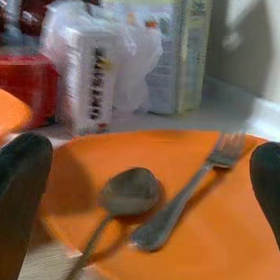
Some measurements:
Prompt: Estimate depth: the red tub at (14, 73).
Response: It's 12.9 in away.

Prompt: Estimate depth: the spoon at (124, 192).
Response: It's 9.6 in away.

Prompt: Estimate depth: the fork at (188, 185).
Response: It's 10.2 in away.

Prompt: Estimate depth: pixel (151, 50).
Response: It's 14.2 in away.

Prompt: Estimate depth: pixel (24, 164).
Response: It's 3.3 in away.

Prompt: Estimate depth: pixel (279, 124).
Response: It's 15.6 in away.

